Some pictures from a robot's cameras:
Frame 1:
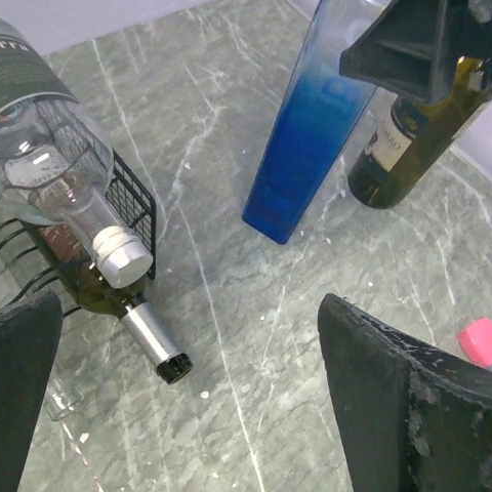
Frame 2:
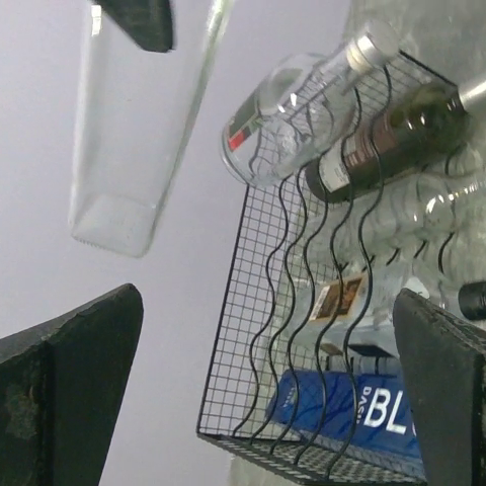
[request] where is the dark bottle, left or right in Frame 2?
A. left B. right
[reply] B. right
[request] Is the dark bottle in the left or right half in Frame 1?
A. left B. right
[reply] A. left
